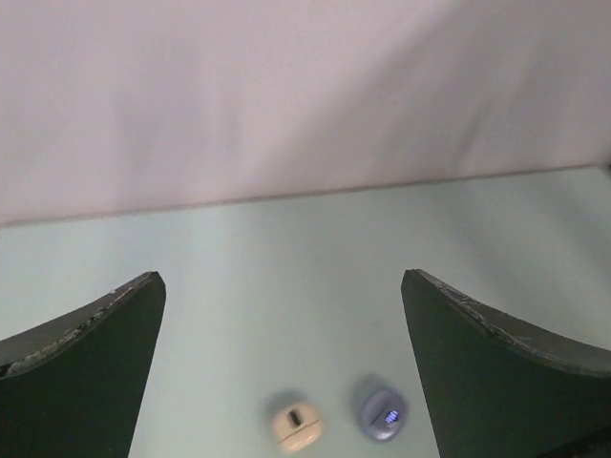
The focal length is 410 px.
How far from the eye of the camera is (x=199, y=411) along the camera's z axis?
0.474 m

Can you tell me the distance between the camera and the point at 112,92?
0.490 m

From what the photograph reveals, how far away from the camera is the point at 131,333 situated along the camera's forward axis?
0.386 feet

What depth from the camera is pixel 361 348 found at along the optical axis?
1.794ft

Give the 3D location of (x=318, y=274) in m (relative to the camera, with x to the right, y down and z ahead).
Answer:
(0.018, 0.067, 0.613)

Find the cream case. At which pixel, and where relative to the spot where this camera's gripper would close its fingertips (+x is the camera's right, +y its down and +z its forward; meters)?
(297, 424), offset (-0.001, 0.198, 0.307)

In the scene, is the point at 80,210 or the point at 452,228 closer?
the point at 80,210

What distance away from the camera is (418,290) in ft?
0.436

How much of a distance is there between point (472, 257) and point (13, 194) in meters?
0.699

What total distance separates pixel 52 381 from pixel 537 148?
86.1 cm

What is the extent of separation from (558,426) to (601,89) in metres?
0.814

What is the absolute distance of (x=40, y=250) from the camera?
58.4 centimetres

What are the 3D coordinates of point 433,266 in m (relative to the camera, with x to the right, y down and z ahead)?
(0.198, 0.059, 0.645)

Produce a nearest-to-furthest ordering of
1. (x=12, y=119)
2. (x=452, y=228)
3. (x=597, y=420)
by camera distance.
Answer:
(x=597, y=420) < (x=12, y=119) < (x=452, y=228)

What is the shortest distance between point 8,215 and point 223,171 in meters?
0.331

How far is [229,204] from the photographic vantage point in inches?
26.70

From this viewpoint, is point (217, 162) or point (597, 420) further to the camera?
point (217, 162)

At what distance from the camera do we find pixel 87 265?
57.8cm
